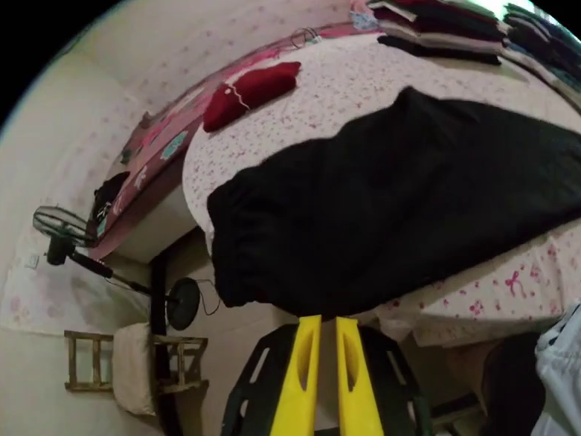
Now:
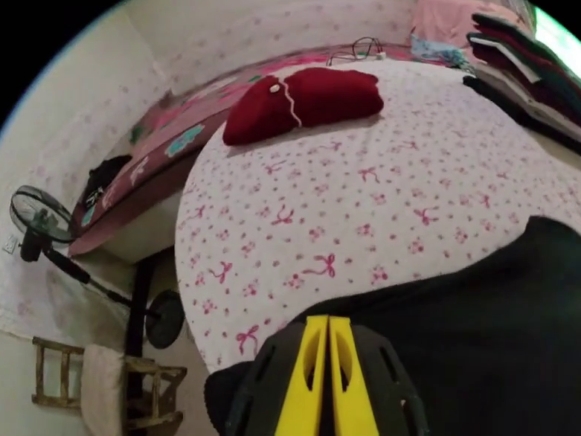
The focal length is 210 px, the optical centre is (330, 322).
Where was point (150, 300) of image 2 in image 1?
[168, 289]
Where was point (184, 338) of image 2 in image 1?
[202, 313]
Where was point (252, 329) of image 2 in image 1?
hidden
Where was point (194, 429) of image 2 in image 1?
[219, 392]
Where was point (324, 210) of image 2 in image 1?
[263, 144]
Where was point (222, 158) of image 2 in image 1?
[206, 142]
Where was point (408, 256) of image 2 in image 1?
hidden
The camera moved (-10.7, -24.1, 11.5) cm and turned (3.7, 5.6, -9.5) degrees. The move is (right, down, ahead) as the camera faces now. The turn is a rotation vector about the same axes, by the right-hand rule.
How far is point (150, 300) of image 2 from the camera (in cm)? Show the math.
Match in image 1: (168, 289)
Lens distortion: too large to triangulate
Depth by eye ≈ 122.0 cm
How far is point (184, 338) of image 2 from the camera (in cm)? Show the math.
Match in image 1: (202, 313)
Lens distortion: too large to triangulate
Depth by eye ≈ 111.4 cm
